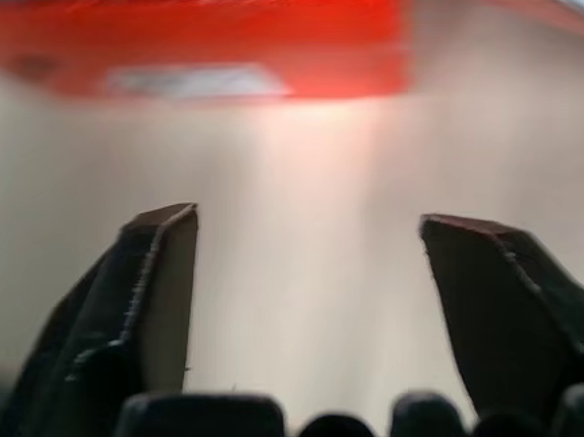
closest to lens, the surface at (234, 51) or the surface at (528, 264) = the surface at (528, 264)
closest to lens, the surface at (49, 60) or the surface at (102, 7) = the surface at (102, 7)
closest to lens, the surface at (242, 70) or the surface at (169, 229) = the surface at (169, 229)
real distance the surface at (102, 7) to the surface at (234, 51) = 4.2 cm
